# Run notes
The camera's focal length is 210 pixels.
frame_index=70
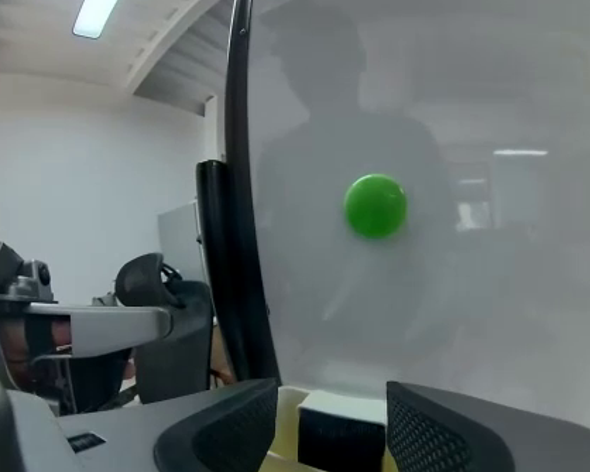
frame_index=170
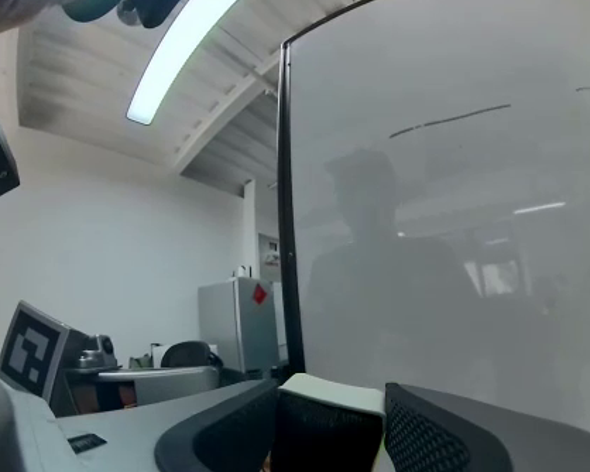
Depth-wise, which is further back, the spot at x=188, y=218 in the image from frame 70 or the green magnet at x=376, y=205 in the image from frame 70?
The spot at x=188, y=218 in the image from frame 70 sits farther back.
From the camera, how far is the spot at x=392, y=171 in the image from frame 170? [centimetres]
About 20.6 cm from the camera.
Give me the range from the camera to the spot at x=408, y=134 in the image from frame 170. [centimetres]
I'd estimate 20.3 cm.
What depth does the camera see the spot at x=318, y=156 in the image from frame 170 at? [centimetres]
I'd say 27.3 cm.
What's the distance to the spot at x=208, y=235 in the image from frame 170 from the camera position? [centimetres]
Approximately 275.8 cm.
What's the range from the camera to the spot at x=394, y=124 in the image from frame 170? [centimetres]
Depth: 21.7 cm.
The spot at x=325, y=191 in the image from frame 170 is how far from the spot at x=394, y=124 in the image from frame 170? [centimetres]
Roughly 11.0 cm.
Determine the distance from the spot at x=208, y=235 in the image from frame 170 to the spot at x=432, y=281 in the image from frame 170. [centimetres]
roughly 288.2 cm
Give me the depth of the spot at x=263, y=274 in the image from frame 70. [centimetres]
It's roughly 14.0 cm from the lens.
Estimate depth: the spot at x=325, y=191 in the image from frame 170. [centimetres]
About 25.2 cm from the camera.
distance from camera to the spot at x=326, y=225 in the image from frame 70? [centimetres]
Around 12.0 cm.
